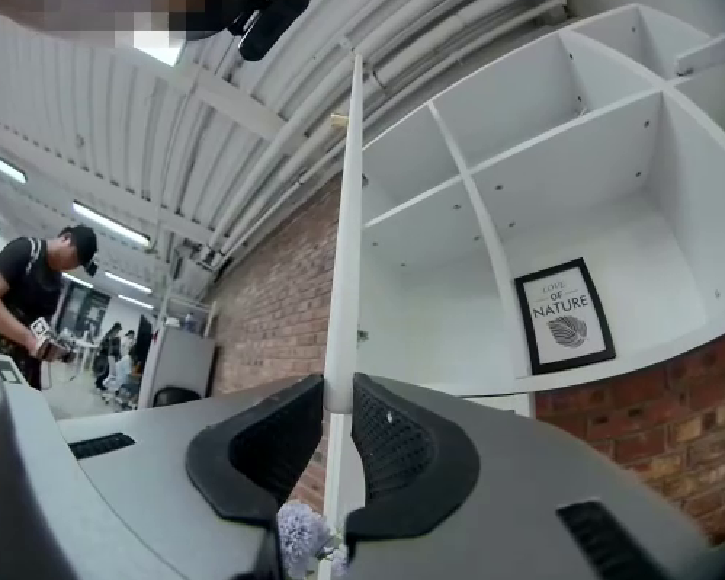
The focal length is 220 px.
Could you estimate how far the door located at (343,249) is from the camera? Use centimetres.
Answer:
13.4
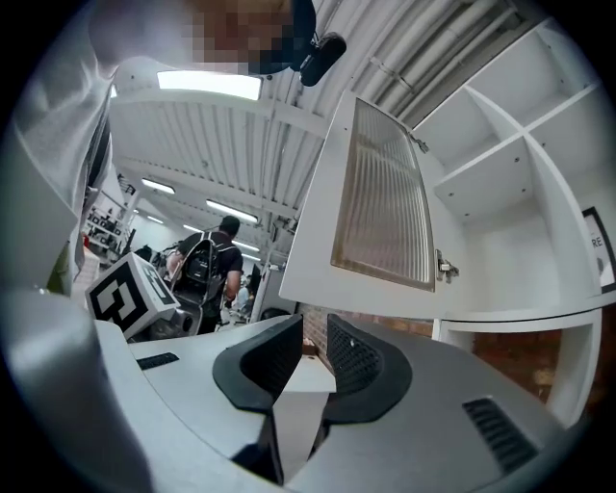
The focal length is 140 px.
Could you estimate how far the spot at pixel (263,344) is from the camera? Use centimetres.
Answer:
6.2
